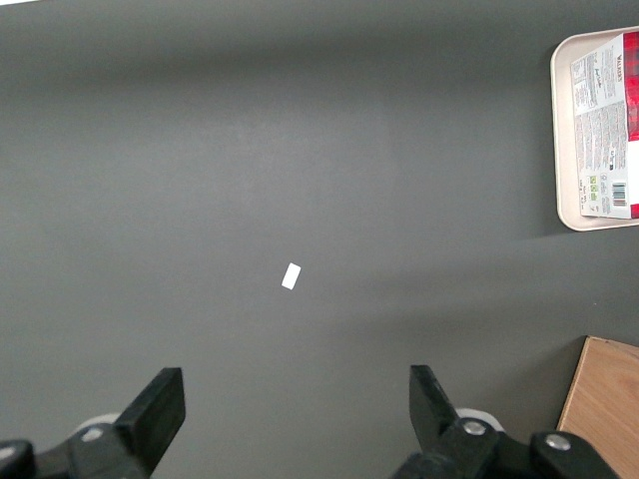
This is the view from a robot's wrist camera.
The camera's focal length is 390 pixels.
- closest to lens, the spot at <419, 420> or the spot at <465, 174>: The spot at <419, 420>.
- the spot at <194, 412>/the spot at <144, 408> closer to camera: The spot at <144, 408>.
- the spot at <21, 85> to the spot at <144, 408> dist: 64 cm.
